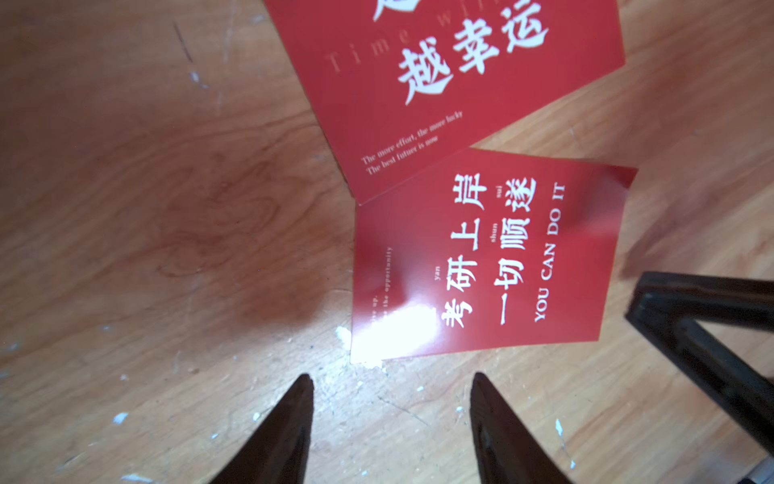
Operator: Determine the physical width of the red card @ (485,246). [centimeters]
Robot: Just about 9 cm.
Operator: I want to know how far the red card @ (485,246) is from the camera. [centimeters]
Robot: Depth: 13 cm.
